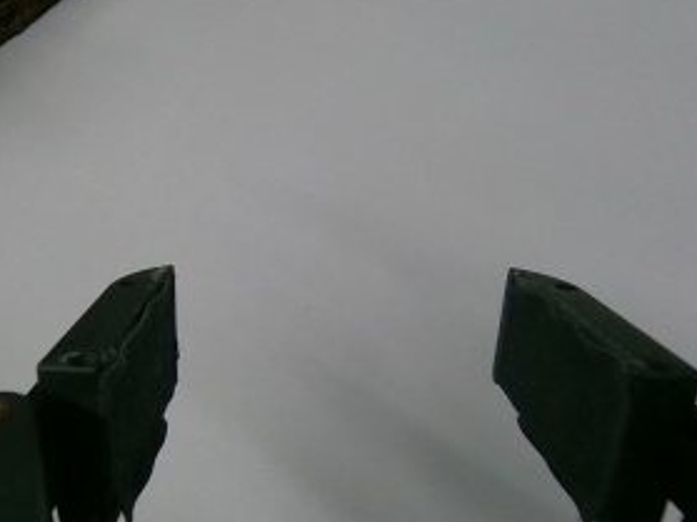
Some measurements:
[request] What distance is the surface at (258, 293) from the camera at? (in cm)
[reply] Around 21.4 centimetres
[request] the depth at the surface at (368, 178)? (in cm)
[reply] Around 23.7 centimetres
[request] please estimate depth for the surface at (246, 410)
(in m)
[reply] Around 0.189 metres
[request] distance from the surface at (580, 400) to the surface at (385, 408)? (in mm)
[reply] Around 107 millimetres
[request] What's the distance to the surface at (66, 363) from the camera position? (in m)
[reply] Around 0.065 metres
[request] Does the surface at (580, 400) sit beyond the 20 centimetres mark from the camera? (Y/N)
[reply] N
